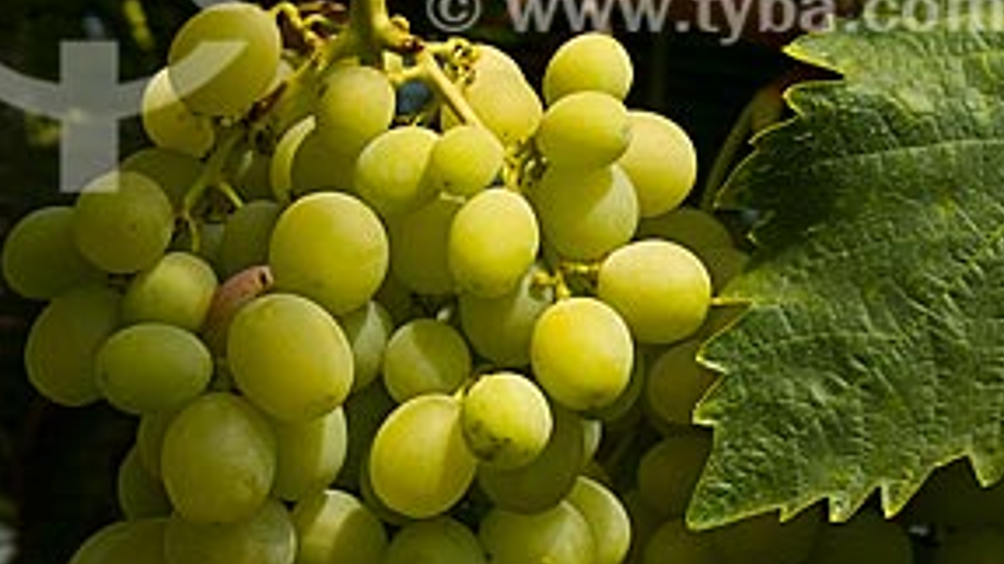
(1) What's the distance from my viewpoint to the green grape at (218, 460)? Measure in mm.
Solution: around 618 mm
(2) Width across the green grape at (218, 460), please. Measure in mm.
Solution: around 20 mm
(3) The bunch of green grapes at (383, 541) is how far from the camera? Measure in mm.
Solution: around 645 mm
